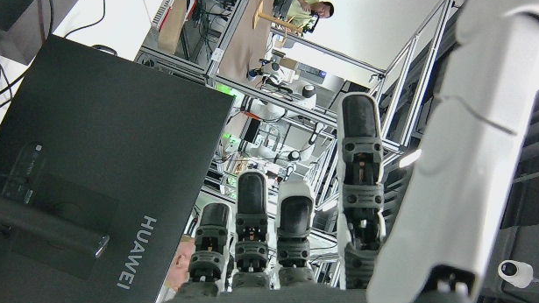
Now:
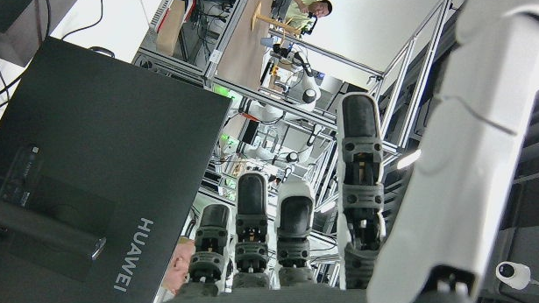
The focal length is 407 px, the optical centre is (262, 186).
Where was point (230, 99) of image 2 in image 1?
[233, 97]
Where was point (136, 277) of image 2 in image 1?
[139, 275]
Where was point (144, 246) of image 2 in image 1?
[147, 244]
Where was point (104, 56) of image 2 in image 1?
[107, 54]
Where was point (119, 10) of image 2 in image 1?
[121, 8]
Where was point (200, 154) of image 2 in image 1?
[202, 153]
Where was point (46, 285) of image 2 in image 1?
[49, 283]
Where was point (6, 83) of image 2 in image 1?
[9, 81]
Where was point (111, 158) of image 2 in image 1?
[114, 156]
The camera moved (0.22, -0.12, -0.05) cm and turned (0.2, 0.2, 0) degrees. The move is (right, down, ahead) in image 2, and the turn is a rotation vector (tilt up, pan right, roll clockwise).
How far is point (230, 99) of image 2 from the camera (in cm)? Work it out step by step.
Match in image 1: (233, 97)
Lens distortion: small
Without the rotation = (233, 97) rotated by (-0.2, -0.2, 0) degrees = (232, 98)
Shift in x = 232 − 230 = 2 px, too small to triangulate
Depth ≈ 61.6 cm
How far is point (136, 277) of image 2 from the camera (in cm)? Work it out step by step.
Match in image 1: (139, 275)
Lens distortion: small
Without the rotation = (139, 275) rotated by (-0.2, -0.2, 0) degrees = (137, 277)
Shift in x = 137 − 136 = 1 px, too small to triangulate
Depth ≈ 57.3 cm
